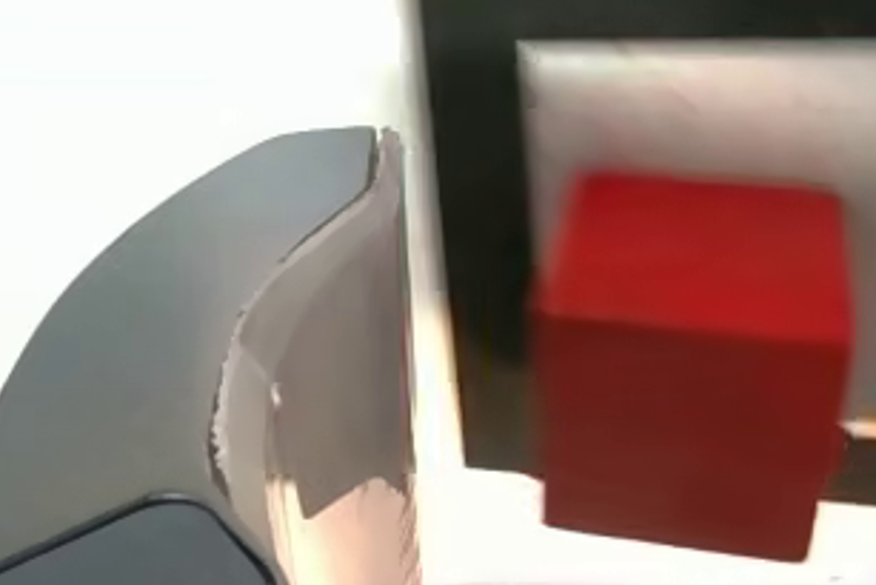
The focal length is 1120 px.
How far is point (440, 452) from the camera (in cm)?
21.8
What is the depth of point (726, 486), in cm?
15.9
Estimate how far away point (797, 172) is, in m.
0.17
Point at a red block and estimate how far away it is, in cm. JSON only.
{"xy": [694, 301], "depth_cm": 15.0}
